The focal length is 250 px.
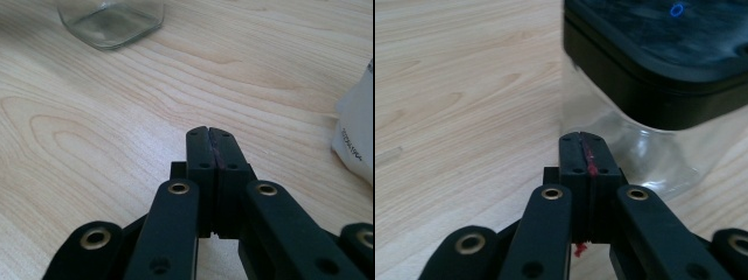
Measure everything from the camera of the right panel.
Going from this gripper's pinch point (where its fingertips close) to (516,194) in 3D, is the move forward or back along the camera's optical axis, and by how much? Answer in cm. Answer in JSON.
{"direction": "forward", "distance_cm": 2.5}

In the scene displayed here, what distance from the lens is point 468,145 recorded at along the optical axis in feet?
0.52

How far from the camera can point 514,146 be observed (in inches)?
6.34

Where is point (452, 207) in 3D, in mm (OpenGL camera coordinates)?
(-58, -36, -132)

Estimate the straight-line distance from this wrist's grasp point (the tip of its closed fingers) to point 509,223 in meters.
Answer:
0.05

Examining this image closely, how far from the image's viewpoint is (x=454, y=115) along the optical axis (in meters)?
0.18

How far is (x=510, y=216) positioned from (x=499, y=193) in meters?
0.02

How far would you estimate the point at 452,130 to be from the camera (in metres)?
0.17

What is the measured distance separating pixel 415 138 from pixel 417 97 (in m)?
0.04

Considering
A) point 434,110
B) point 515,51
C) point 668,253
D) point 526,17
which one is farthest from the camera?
point 526,17

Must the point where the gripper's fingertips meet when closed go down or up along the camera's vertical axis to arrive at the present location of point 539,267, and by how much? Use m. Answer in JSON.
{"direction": "down", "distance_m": 0.017}

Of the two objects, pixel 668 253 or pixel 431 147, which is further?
pixel 431 147

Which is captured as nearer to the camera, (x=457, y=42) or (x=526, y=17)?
(x=457, y=42)

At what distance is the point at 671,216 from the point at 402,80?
219 mm

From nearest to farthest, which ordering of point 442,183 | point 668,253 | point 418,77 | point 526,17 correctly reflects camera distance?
point 668,253, point 442,183, point 418,77, point 526,17

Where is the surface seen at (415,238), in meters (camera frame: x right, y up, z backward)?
(-0.071, -0.048, -0.120)

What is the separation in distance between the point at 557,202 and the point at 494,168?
0.09 meters

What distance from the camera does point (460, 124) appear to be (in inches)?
6.76

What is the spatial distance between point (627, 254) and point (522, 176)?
0.09 meters

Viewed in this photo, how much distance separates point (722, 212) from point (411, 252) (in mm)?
159

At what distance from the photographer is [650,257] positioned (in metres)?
0.05

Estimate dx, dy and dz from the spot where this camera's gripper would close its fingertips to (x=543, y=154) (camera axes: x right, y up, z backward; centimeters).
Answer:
(-1.8, -0.1, -4.4)

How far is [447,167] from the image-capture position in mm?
148

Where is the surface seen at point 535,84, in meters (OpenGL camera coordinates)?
(-0.021, 0.045, -0.204)

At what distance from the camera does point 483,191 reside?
0.14 meters

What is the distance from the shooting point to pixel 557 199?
0.228 feet

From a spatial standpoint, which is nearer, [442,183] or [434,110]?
[442,183]
